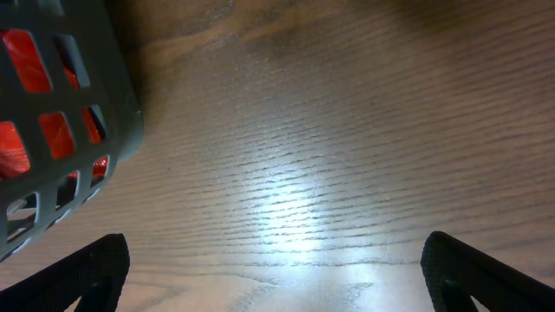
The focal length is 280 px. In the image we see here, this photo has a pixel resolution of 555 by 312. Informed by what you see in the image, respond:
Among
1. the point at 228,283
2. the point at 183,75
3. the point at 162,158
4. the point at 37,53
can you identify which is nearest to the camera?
the point at 37,53

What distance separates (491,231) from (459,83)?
0.303 ft

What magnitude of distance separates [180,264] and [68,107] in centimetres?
15.9

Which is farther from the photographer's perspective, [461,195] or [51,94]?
[461,195]

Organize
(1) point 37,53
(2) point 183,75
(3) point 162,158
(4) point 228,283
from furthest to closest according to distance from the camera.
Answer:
(4) point 228,283, (3) point 162,158, (2) point 183,75, (1) point 37,53

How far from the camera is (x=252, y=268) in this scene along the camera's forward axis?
0.223m

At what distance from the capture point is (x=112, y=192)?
9.20 inches

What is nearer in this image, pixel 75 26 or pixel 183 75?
pixel 75 26

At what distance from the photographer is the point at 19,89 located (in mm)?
113

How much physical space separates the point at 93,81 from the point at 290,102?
112mm

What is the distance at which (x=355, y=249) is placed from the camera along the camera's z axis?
0.638 ft

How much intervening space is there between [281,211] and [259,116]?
68 millimetres

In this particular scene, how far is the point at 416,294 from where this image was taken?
0.194 metres

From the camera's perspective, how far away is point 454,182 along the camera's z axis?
164 millimetres

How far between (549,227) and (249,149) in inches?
7.15

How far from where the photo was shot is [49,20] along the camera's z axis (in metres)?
0.133

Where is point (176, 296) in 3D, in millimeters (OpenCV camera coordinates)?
(-90, 130, 256)

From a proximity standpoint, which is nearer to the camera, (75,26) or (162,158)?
(75,26)

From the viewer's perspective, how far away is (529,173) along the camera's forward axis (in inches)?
6.01

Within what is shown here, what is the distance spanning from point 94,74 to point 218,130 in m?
0.077

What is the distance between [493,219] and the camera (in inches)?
6.50

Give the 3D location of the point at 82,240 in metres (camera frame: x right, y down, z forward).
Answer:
(-0.181, 0.081, 0.263)

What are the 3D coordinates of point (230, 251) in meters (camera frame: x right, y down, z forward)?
(-0.035, 0.077, 0.222)
